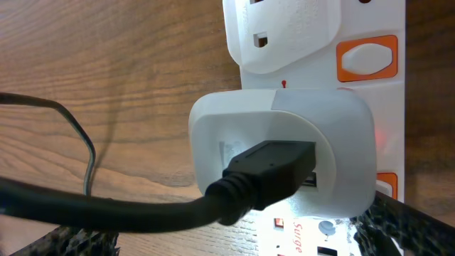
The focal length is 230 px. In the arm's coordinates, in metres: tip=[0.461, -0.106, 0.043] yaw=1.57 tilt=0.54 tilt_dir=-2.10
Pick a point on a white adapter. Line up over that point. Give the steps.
White adapter: at (239, 118)
Spot straight below the gripper: (266, 170)
Gap right in the image ~ 0.009 m (as if seen from straight overhead; perspective puts the point's pixel left of the landing spot)
Gap up in the image ~ 0.040 m
Image right, in the arm's axes = (cos(yaw), sin(yaw)) = (cos(1.57), sin(1.57)) = (0.001, 1.000)
Image up, in the arm's axes = (-sin(yaw), cos(yaw)) = (-1.000, 0.001)
Move = gap right * image right + gap up * image up = 0.009 * (0.001, 1.000) + 0.040 * (-1.000, 0.001) = (-0.040, 0.009) m
Goal = tip + move = (0.461, -0.106) + (-0.040, 0.009) = (0.421, -0.097) m
Distance to move = sqrt((-0.040)**2 + 0.009**2) = 0.041 m
Lined up to begin with (within 0.02 m)? 0.041 >= 0.02, so no
